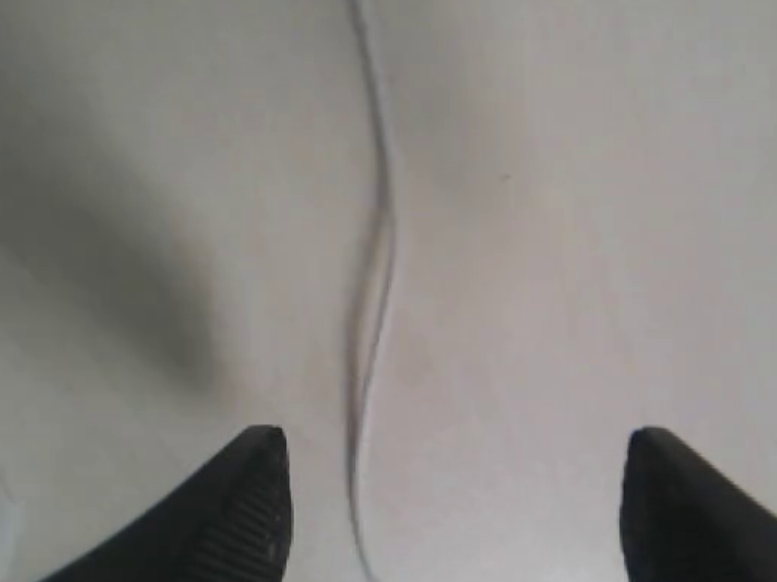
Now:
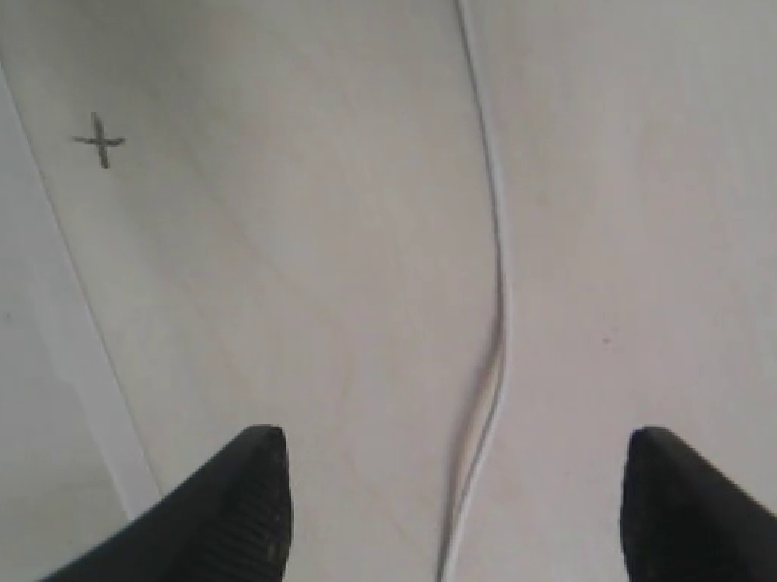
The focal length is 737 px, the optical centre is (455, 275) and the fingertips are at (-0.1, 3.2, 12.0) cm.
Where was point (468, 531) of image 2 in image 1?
[374, 420]
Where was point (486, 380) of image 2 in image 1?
[376, 251]
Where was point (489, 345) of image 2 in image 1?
[375, 213]
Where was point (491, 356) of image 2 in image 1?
[378, 224]
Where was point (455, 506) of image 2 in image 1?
[358, 395]
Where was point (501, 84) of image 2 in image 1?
out of view
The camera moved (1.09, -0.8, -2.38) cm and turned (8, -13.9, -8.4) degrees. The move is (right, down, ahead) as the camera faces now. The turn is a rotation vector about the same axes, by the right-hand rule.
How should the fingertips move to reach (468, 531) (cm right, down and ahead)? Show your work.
Same point in image 1: (374, 420)
Lens distortion: small
With the camera's turn undone = (374, 420) rotated by (-8, 13.9, 8.4) degrees = (525, 530)
Shift in x = 525 - 468 = 57 px
Pixels from centre = 525 - 455 = 70 px
Depth = (focal length * move right - pixels from centre * move ahead) / shift = (737 * 1.09 - 70 * (-2.38)) / 57 = (803.33 - (-166.6)) / 57 = 969.93 / 57 = 17.0 cm
Right of the camera = (x - centre x) * depth / focal length = (468 - 455) * 17.0 / 737 = 0.3 cm
Down from the camera = (y - centre y) * depth / focal length = (531 - 275) * 17.0 / 737 = 5.9 cm
Offset = (right, down, depth) - fingertips = (0.3, 5.9, 17.0) - (-0.1, 3.2, 12.0) = (0.4, 2.7, 5.0) cm
Would closing now pinch that exact spot? no
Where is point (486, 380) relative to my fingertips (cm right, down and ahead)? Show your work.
Same point in image 1: (376, 251)
Lens distortion: small
With the camera's turn undone = (376, 251) rotated by (-8, 13.9, 8.4) degrees = (552, 356)
Shift in x = 552 - 486 = 66 px
Pixels from centre = 552 - 455 = 97 px
Depth = (focal length * move right - pixels from centre * move ahead) / shift = (737 * 1.09 - 97 * (-2.38)) / 66 = (803.33 - (-230.86)) / 66 = 1034.19 / 66 = 15.7 cm
Right of the camera = (x - centre x) * depth / focal length = (486 - 455) * 15.7 / 737 = 0.7 cm
Down from the camera = (y - centre y) * depth / focal length = (380 - 275) * 15.7 / 737 = 2.2 cm
Offset = (right, down, depth) - fingertips = (0.7, 2.2, 15.7) - (-0.1, 3.2, 12.0) = (0.8, -1.0, 3.7) cm
Would closing now pinch that exact spot? no
